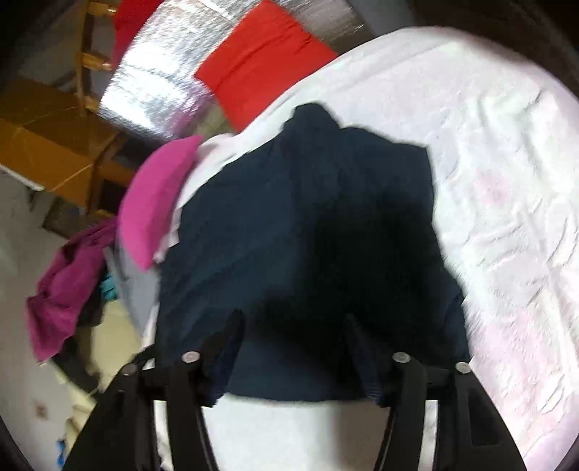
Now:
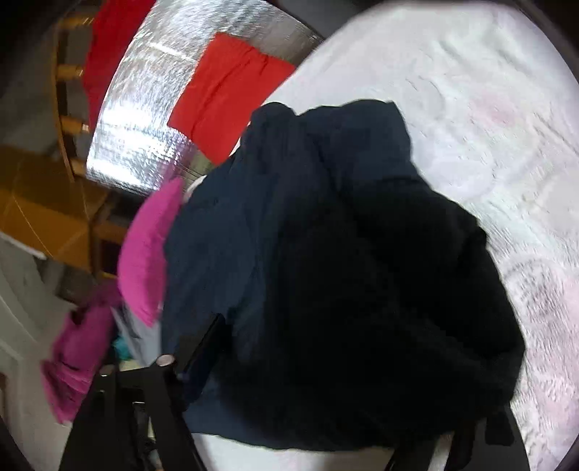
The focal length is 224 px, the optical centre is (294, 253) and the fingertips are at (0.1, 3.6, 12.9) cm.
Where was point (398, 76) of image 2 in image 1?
[429, 121]
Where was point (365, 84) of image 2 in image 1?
[399, 114]
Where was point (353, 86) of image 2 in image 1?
[388, 110]
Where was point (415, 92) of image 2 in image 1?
[438, 145]
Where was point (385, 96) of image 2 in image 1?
[413, 135]
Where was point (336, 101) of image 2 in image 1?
[371, 123]
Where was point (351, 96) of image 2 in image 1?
[384, 123]
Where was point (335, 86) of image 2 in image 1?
[372, 103]
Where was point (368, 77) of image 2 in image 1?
[404, 107]
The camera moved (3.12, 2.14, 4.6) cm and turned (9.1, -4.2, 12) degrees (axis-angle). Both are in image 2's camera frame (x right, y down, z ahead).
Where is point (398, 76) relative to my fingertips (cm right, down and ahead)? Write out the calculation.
Same point in image 1: (429, 121)
Lens distortion: too large to triangulate
Estimated depth: about 13.4 cm
Right of the camera: about 9.3 cm
Down from the camera: about -15.6 cm
Offset = (right, down, depth) - fingertips = (9.3, -15.6, 13.4) - (0.1, 3.6, 12.9) = (9.2, -19.2, 0.5) cm
Between the fingers? no
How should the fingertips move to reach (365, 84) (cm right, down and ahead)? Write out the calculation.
Same point in image 1: (399, 114)
Lens distortion: too large to triangulate
Estimated depth: about 17.3 cm
Right of the camera: about 7.4 cm
Down from the camera: about -17.6 cm
Offset = (right, down, depth) - fingertips = (7.4, -17.6, 17.3) - (0.1, 3.6, 12.9) = (7.3, -21.2, 4.4) cm
Between the fingers? no
